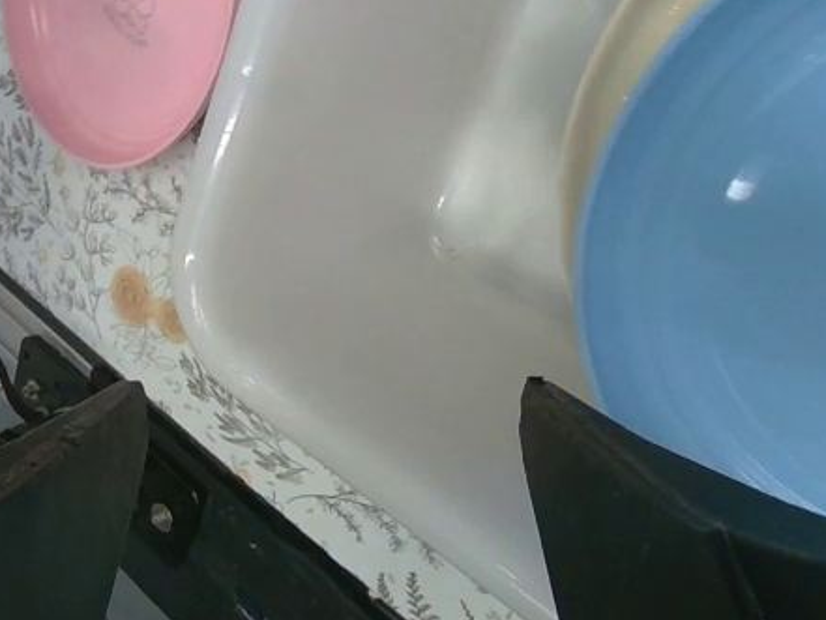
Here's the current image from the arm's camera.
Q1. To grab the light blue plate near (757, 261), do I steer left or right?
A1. right

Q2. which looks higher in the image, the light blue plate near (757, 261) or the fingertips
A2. the light blue plate near (757, 261)

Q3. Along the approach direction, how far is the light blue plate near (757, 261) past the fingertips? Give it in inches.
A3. 2.2

